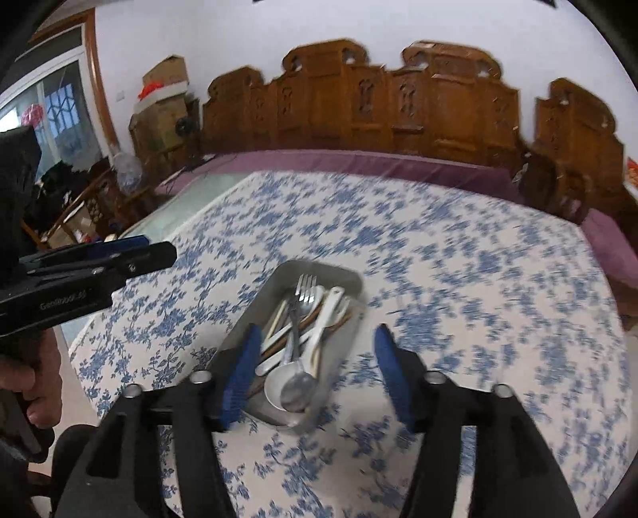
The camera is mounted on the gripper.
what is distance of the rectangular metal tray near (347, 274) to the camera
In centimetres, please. ~31.4 centimetres
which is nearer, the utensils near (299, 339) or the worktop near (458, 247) The utensils
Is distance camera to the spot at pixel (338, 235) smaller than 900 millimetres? Yes
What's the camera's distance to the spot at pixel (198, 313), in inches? ~14.2 inches
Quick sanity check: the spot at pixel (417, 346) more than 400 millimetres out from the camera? No
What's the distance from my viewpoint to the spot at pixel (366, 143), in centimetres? ~115.6 centimetres
